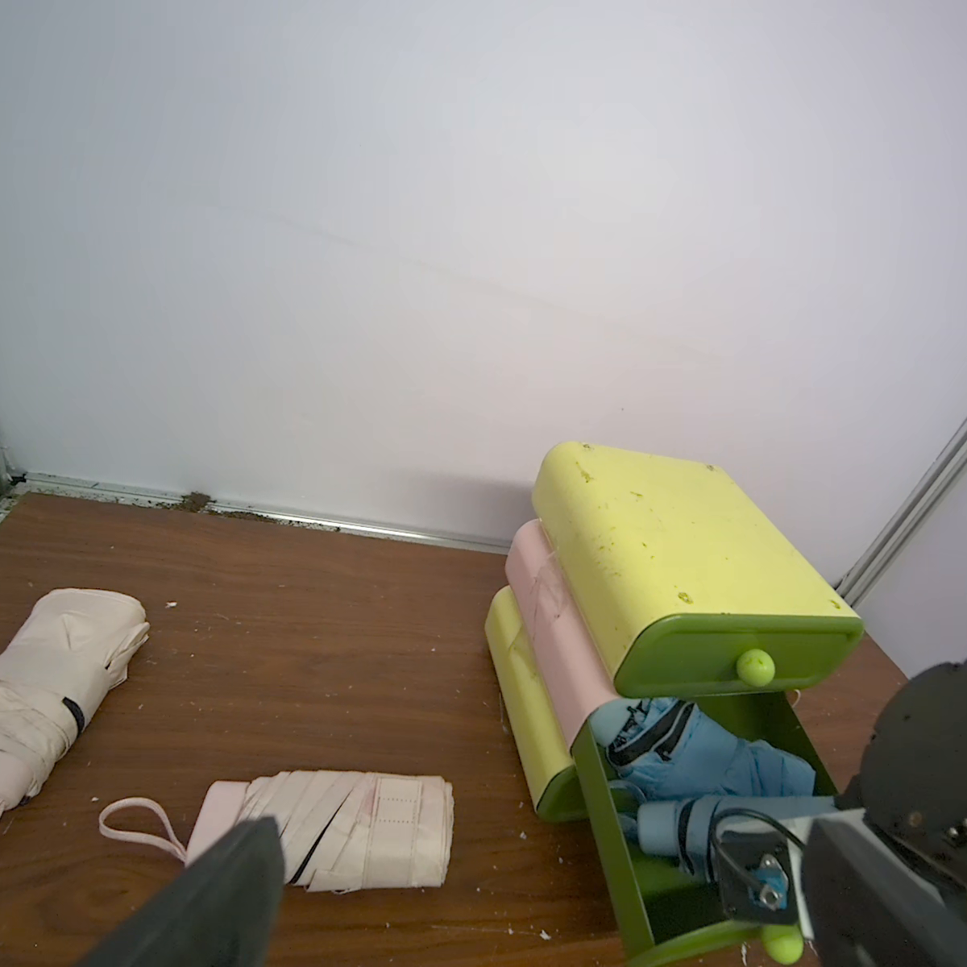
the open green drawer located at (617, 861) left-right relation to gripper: right
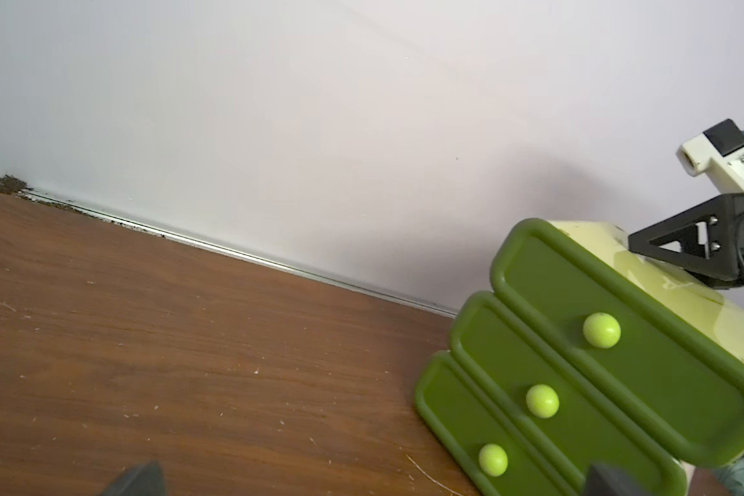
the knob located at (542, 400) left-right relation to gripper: right
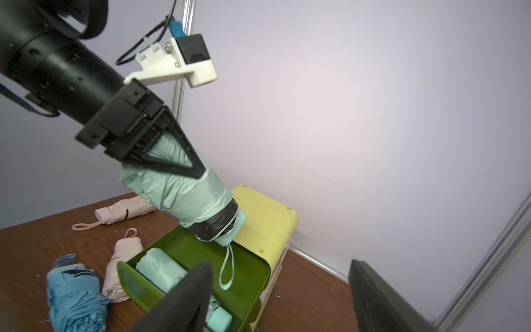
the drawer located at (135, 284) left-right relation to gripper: left
